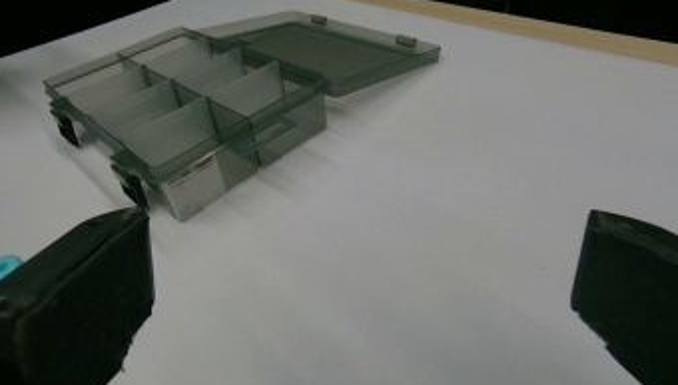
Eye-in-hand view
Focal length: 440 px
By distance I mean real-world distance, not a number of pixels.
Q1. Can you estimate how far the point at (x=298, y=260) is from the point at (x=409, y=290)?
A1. Estimated: 2.3 inches.

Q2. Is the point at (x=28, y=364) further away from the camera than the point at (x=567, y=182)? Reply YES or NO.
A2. NO.

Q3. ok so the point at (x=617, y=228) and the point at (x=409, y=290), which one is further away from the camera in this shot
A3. The farther one is the point at (x=409, y=290).

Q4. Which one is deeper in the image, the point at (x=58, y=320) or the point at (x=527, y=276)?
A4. The point at (x=527, y=276) sits farther back.

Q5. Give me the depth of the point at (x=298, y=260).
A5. Looks like 8.9 inches.

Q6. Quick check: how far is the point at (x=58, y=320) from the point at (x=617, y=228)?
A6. The distance is about 3.5 inches.

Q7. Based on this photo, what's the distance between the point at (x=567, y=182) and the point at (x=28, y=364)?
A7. 10.3 inches

